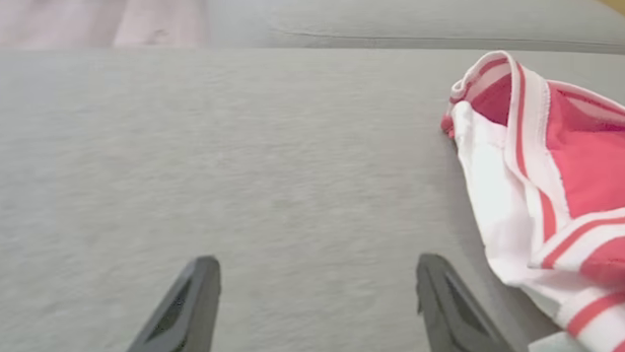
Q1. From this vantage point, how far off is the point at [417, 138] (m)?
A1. The depth is 0.250 m.

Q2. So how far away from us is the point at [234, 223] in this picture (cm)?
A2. It's 18.7 cm away.

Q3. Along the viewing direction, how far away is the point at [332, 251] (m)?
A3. That's 0.178 m.

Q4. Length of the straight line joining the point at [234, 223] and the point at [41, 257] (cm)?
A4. Roughly 6.7 cm in a straight line.

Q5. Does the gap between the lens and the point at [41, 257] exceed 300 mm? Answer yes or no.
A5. No.

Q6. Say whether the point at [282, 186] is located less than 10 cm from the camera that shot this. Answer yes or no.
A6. No.

